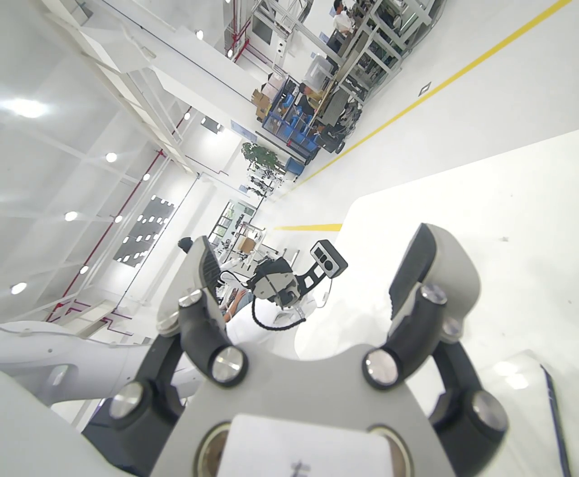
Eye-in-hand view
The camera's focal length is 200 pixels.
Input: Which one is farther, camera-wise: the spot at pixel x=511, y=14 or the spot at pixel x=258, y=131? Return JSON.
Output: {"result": "spot at pixel x=258, y=131"}
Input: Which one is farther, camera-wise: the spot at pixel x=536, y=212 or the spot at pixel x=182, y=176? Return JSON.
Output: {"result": "spot at pixel x=182, y=176"}
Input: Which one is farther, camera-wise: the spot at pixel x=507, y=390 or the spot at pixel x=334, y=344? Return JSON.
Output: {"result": "spot at pixel x=334, y=344"}
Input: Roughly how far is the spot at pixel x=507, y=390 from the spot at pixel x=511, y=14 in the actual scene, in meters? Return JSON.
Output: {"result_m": 2.61}
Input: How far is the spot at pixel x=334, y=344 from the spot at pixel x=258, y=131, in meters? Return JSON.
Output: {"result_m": 5.17}
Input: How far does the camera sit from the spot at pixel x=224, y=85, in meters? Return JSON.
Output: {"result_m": 4.59}
